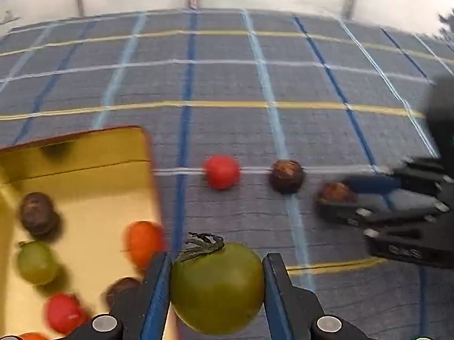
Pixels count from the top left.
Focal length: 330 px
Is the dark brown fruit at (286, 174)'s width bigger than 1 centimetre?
Yes
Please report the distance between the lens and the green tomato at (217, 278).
About 10.6 centimetres
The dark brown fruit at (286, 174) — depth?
About 29.7 centimetres
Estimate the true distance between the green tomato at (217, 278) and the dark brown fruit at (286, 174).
About 20.4 centimetres
